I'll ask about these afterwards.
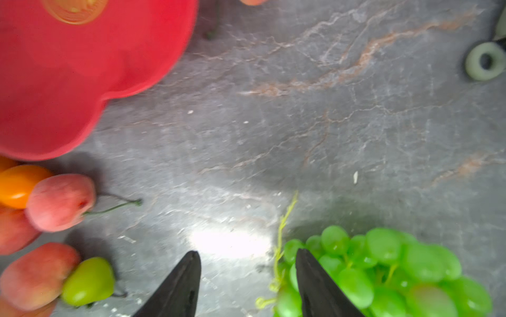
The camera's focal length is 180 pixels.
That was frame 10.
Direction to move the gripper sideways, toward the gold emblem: left.
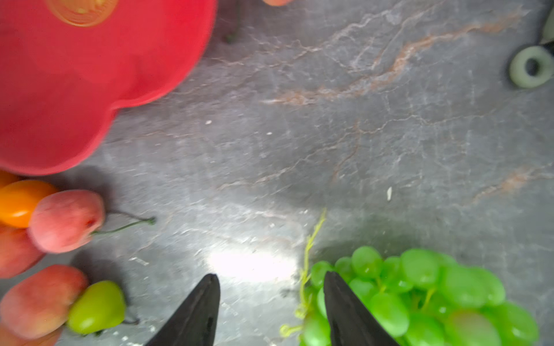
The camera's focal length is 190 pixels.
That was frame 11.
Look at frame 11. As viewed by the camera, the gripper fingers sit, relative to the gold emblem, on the right.
